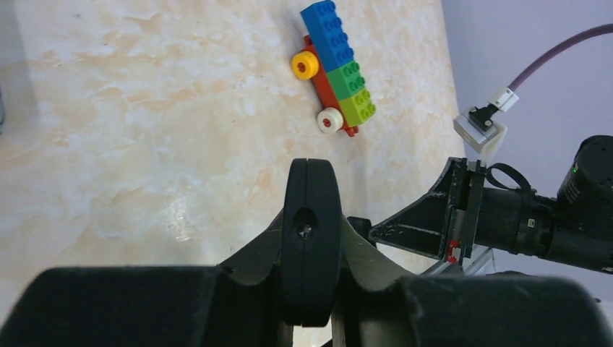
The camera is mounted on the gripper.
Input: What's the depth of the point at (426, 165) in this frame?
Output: 21.3 inches
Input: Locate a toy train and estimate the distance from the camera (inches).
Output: (333, 65), 12.5 inches
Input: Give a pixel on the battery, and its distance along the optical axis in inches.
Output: I can't answer that: there isn't a battery in the photo.
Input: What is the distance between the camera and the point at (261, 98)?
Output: 11.8 inches
